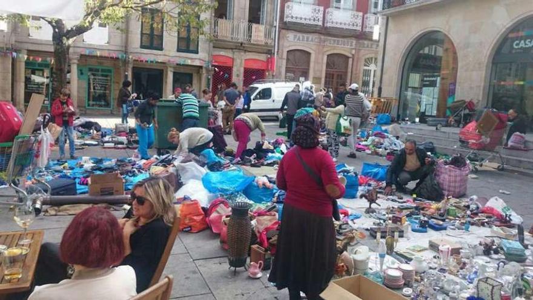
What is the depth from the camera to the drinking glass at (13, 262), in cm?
262.3
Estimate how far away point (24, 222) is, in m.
3.34
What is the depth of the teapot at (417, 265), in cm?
466.4
